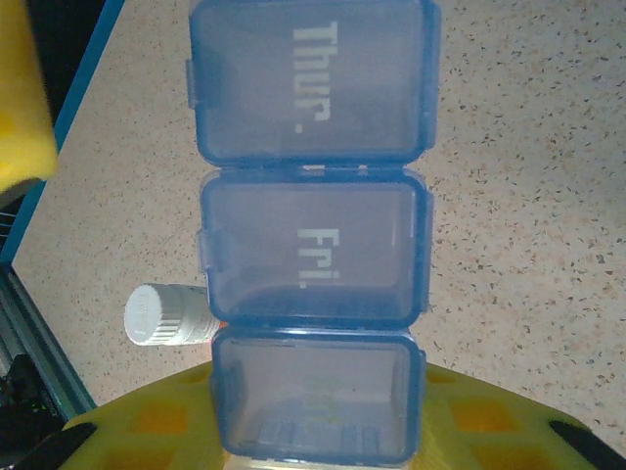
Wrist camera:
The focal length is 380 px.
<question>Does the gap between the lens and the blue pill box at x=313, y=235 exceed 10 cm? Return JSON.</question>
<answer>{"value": false}</answer>
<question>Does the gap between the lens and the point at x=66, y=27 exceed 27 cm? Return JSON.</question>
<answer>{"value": true}</answer>
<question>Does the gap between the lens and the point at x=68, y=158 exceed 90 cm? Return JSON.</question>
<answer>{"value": false}</answer>
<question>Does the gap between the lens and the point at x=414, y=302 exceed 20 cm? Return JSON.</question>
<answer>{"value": false}</answer>
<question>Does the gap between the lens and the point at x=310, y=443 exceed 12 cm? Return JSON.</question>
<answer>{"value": false}</answer>
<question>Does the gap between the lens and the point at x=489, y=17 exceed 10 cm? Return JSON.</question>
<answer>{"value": true}</answer>
